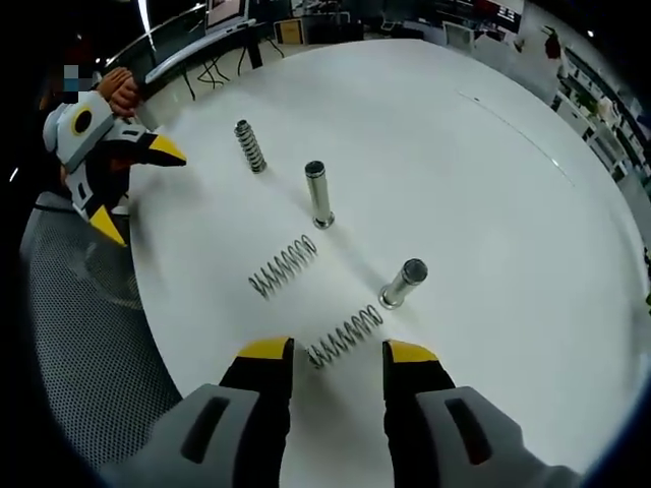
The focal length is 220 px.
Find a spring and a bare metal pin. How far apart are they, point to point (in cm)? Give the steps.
Spring: pixel (297, 256), depth ≈ 15.8 cm
Bare metal pin: pixel (315, 170), depth ≈ 11.7 cm
Offset in the image plane ≈ 5.3 cm
Depth offset = 15.8 - 11.7 = 4.1 cm
Straight-line distance = √(offset in the image plane² + depth offset²) = √(5.3² + 4.1²) = 6.7 cm
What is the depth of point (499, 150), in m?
0.20
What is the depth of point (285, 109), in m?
0.26
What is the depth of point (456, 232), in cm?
15.8
